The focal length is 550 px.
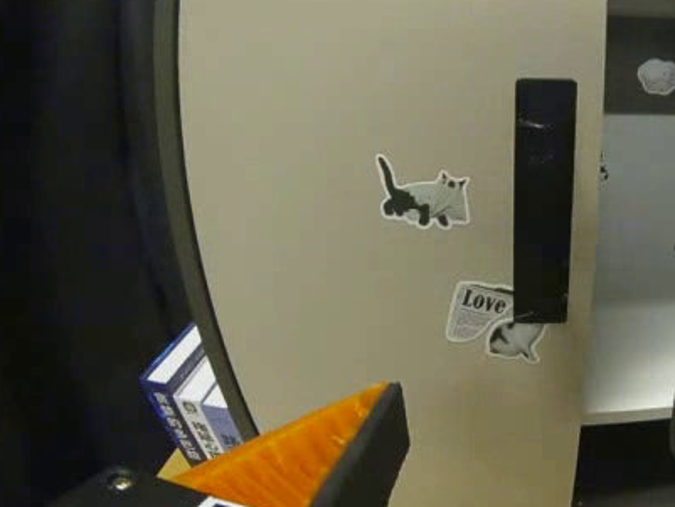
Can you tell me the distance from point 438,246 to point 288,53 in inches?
5.90

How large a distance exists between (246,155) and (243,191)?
0.080ft

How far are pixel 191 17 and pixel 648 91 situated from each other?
0.463 m

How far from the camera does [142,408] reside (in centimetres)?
86.5

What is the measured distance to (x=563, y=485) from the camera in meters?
0.388

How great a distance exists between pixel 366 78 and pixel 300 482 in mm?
231

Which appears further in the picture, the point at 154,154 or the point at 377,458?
the point at 154,154

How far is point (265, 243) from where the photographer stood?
0.334m

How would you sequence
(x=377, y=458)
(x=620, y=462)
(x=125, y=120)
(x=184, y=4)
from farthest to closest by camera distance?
(x=125, y=120) → (x=620, y=462) → (x=184, y=4) → (x=377, y=458)

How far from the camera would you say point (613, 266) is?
56.8 cm

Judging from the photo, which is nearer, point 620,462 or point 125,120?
point 620,462

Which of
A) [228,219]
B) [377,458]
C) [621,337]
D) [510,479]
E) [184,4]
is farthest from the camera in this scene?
[621,337]

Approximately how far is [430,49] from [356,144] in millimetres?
71

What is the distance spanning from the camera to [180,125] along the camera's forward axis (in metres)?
0.315

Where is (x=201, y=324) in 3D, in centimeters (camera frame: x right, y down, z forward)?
(-10.0, 5.9, 37.8)

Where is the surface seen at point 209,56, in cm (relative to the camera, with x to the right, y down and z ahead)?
(-8.2, -12.2, 29.2)

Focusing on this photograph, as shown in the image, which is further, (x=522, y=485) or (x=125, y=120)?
(x=125, y=120)

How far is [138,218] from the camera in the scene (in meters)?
0.867

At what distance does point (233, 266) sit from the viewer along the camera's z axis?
0.349m

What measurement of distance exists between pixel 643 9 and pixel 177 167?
19.05 inches

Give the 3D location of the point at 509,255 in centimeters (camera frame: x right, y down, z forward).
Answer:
(9.7, 0.2, 29.7)

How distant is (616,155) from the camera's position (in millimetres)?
513

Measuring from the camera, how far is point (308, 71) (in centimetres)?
28.1
